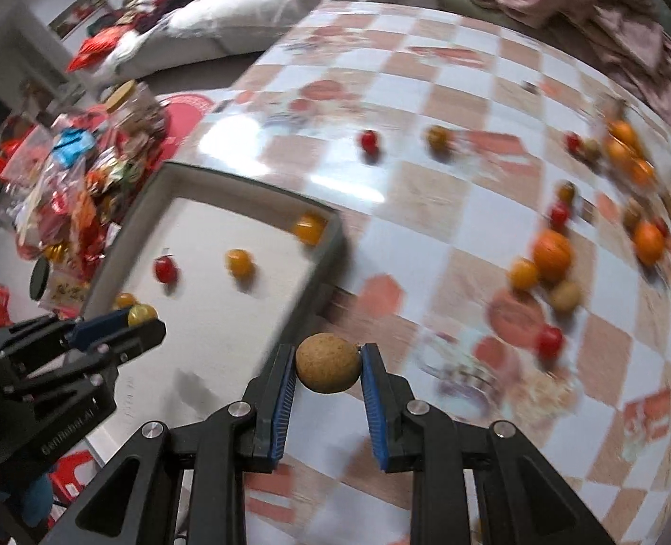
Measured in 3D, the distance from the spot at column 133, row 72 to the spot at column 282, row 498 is 96.6 inches.
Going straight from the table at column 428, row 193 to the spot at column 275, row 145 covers 6.2 inches.
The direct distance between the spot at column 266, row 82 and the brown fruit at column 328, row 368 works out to 14.4 inches.
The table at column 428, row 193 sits 8.8 inches from the camera.
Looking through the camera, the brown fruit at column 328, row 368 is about 4.2 inches away.
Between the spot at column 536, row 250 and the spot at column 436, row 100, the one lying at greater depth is the spot at column 436, row 100.
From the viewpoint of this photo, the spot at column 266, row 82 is 12.5 inches away.
